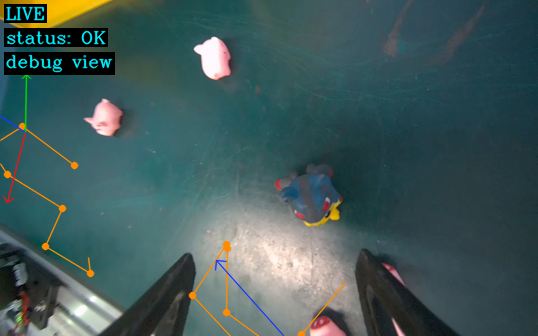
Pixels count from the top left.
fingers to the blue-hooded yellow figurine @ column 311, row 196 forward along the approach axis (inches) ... 1.5
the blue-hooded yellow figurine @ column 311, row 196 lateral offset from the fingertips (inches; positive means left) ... -1.1
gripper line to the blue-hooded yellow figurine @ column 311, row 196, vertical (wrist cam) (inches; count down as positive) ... -0.3
